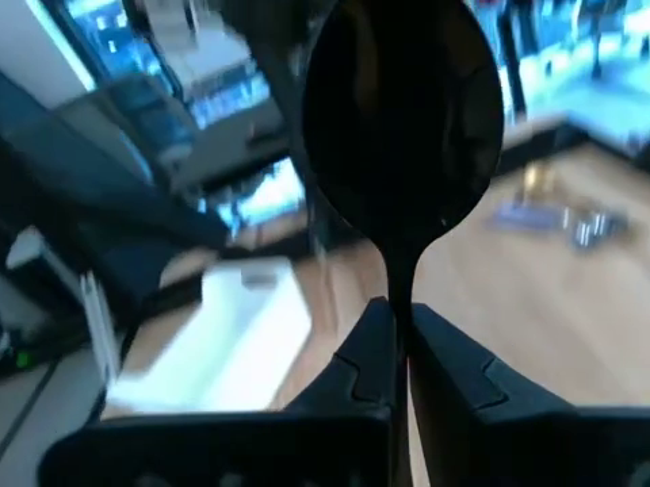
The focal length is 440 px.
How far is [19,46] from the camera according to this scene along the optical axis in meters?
2.890

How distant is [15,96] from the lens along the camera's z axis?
9.203 feet

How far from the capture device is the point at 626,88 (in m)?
2.513

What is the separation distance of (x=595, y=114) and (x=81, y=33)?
337.5 centimetres

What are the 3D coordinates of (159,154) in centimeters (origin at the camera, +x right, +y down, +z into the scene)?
(-72.3, -39.0, 200.5)

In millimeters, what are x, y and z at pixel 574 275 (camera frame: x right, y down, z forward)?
(257, 33, 426)

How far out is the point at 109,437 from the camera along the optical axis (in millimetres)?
36

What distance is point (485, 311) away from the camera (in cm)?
44.0

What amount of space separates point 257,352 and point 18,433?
2.210 m

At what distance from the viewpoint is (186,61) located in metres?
2.910

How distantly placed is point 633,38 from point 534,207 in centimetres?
333.1

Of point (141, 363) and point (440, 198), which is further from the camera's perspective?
point (141, 363)

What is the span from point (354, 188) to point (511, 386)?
53 mm

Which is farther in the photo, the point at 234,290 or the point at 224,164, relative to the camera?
the point at 224,164

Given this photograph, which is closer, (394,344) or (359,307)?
(394,344)

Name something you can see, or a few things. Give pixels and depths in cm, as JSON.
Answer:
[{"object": "black spoon", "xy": [398, 115], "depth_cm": 9.2}]

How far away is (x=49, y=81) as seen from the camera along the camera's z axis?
3.003m

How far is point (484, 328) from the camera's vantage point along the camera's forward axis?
42.3 cm
